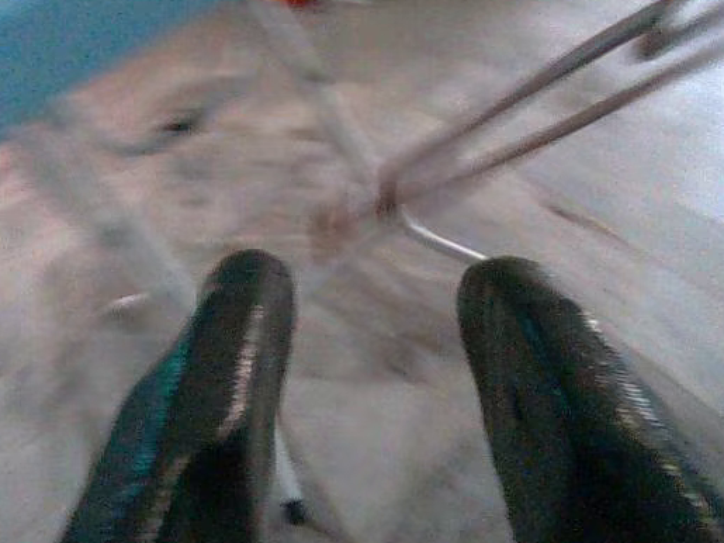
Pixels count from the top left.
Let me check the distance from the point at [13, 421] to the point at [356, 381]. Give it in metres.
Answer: About 0.614 metres.
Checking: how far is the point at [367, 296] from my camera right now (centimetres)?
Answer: Around 96.4 centimetres.
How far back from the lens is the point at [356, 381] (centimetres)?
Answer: About 88.9 centimetres from the camera.
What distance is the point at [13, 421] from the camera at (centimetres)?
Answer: Roughly 98.1 centimetres.
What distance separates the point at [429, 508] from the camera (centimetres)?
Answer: The point at [429, 508] sits about 79.1 centimetres away.
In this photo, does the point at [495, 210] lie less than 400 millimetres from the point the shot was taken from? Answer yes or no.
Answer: no
